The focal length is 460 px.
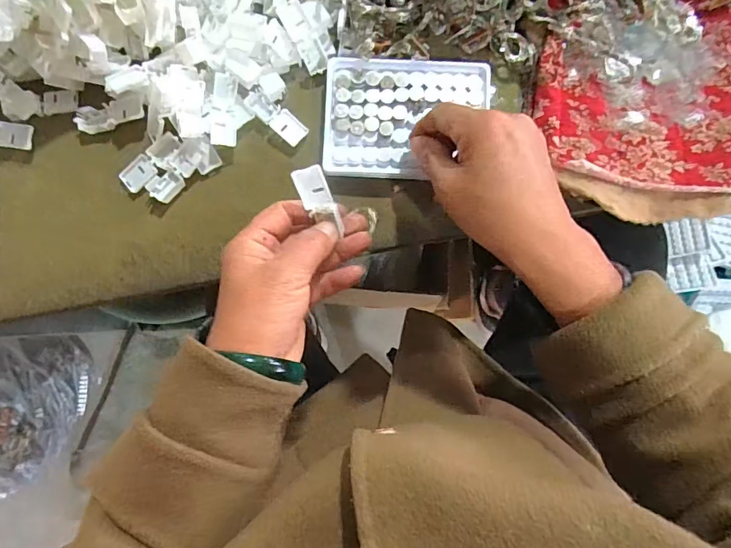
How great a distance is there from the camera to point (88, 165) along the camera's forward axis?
0.370 meters

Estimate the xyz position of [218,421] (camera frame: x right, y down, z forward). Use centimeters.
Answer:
(-7.8, 7.8, 24.3)

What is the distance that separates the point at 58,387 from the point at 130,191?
2.523 feet

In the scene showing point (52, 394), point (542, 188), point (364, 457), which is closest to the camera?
point (364, 457)

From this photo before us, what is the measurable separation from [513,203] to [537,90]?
0.149 m

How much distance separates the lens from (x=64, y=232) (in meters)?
0.367

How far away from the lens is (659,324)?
0.251m

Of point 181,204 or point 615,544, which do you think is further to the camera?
point 181,204

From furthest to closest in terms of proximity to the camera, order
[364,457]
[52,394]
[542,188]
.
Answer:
[52,394], [542,188], [364,457]

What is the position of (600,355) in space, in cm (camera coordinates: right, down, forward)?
(13.2, 4.6, 25.7)

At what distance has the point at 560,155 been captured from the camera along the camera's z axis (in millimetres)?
359

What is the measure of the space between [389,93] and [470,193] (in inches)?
5.07

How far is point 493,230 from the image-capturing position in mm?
279

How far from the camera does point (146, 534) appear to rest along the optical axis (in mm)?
232

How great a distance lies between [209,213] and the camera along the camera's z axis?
1.235 ft

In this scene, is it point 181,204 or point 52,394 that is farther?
point 52,394

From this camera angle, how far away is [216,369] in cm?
24.4

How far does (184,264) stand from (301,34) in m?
0.205

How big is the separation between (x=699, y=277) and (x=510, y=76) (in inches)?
24.01

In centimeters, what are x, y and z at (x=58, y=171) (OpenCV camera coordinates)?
(-24.8, -8.3, 36.8)

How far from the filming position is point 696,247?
30.39 inches

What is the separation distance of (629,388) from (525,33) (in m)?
0.282

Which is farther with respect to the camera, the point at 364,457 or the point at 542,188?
the point at 542,188
